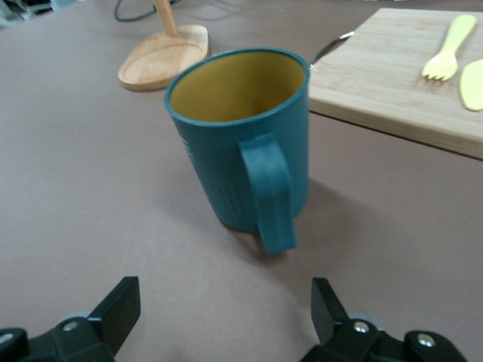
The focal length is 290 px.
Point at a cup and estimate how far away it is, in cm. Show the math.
Pixel: (237, 105)
Edge pixels: (235, 228), (237, 50)
Apparent span = sqrt((237 - 235)^2 + (228 - 50)^2) = 178 px
Real span: about 11.9 cm
Depth = focal length * real span / apparent span = 290 * 11.9 / 178 = 19.4 cm
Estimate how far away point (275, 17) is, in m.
0.510
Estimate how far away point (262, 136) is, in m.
0.140
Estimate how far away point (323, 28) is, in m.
0.437
